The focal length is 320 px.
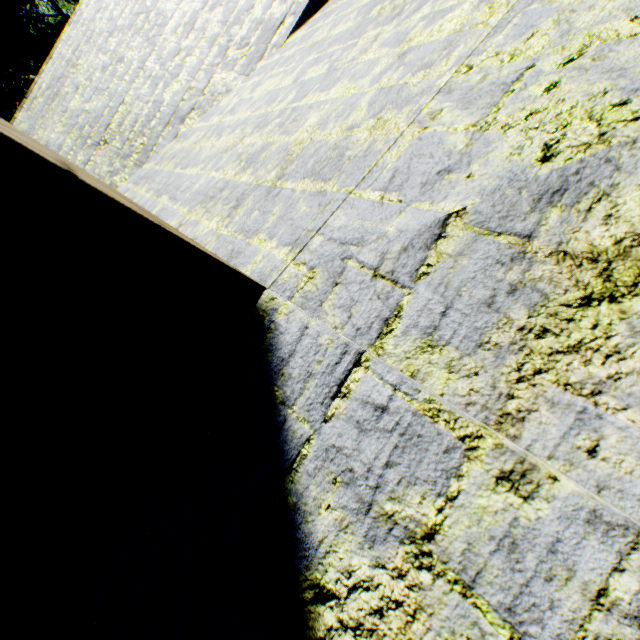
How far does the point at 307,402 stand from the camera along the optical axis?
1032mm

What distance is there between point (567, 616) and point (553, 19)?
190 centimetres

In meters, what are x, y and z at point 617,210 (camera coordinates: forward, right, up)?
(0.76, 0.71, 0.26)

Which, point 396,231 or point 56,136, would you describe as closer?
point 396,231

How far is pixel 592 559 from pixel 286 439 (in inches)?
30.0

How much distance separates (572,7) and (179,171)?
3.17 m

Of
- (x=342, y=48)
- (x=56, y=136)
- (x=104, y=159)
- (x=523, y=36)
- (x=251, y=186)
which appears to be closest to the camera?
(x=523, y=36)

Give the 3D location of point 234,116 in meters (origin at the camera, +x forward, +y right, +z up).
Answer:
(3.30, -0.88, 2.10)

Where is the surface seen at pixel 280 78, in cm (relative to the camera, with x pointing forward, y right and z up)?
(314, -39, 237)

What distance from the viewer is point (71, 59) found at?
7066 mm

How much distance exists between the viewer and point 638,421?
0.64 metres

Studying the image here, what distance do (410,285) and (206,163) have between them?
262cm

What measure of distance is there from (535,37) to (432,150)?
622mm

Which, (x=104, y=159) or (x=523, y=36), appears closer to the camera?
(x=523, y=36)

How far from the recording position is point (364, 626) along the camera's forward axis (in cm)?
78

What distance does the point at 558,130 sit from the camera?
36.6 inches

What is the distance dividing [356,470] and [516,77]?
147cm

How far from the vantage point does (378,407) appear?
0.91 m

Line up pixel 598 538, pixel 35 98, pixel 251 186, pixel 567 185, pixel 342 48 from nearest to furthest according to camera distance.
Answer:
pixel 598 538 < pixel 567 185 < pixel 251 186 < pixel 342 48 < pixel 35 98

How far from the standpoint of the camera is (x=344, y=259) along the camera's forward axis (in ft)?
3.71

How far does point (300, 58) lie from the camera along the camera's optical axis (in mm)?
3148

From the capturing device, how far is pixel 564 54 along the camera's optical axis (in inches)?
43.2

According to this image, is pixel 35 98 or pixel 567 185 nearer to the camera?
pixel 567 185
